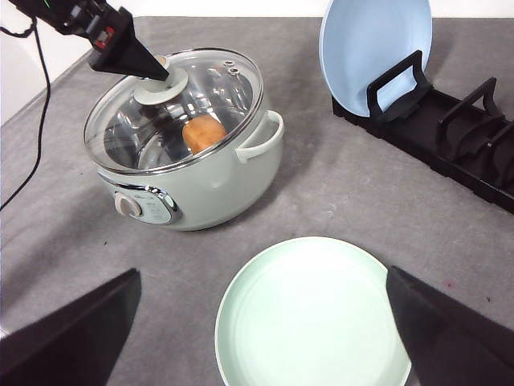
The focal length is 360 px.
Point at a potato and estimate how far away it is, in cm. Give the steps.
Position in the image: (204, 133)
Edges: (184, 142), (219, 122)
Apparent span = sqrt((219 - 184)^2 + (142 - 122)^2) = 40 px
Actual span: about 5.6 cm
Distance from the camera = focal length * actual span / apparent span = 360 * 5.6 / 40 = 50.4 cm
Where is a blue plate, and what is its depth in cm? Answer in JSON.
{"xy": [374, 44], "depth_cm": 52.6}
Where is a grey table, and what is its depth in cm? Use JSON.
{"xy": [337, 193], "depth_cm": 49.0}
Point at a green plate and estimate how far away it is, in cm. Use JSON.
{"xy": [312, 318], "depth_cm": 38.7}
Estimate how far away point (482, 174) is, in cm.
42.6
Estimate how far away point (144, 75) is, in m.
0.422
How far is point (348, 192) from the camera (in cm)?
48.7
